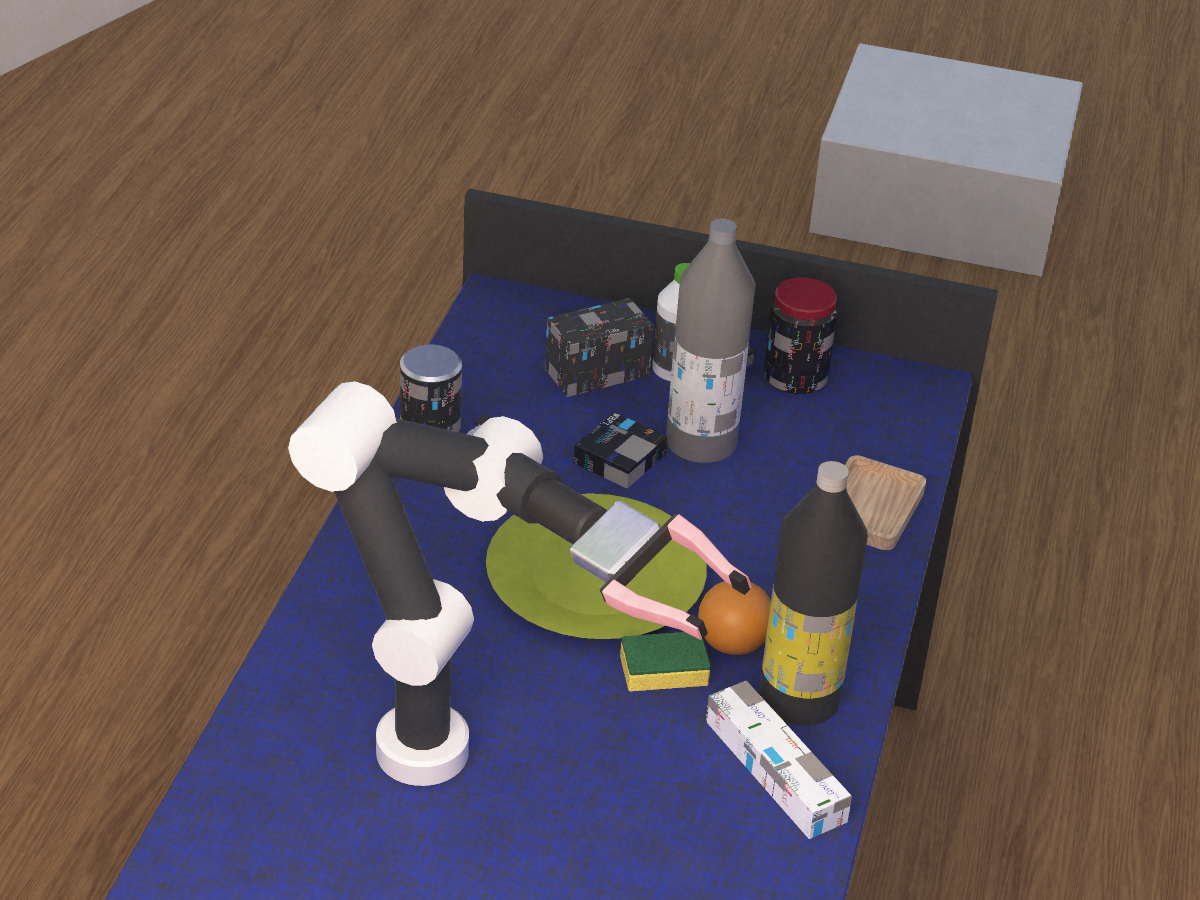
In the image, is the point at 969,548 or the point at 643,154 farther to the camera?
the point at 643,154

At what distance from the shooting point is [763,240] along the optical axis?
14.022 ft

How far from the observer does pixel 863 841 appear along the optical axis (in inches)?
121.93

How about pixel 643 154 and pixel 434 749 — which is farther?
pixel 643 154

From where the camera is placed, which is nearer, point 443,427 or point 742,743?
point 742,743

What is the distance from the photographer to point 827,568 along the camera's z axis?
2273 mm

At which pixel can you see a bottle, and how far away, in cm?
(710, 350), 265.1 cm

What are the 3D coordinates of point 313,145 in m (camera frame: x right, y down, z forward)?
(-0.561, -0.597, 4.457)

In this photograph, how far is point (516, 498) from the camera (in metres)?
2.19

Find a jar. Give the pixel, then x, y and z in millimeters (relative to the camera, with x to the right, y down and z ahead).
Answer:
(800, 335), at (248, -142, 2811)

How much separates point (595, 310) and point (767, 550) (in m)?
0.42

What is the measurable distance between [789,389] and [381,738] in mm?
808

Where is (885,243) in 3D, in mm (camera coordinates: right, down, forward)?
(536, -387, 4267)

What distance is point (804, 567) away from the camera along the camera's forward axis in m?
2.28

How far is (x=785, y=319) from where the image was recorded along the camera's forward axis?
2.81 meters

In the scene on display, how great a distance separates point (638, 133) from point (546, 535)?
2.08 m

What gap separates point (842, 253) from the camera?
4253 mm

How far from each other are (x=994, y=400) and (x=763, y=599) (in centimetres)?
155.8

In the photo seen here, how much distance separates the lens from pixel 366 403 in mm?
2122
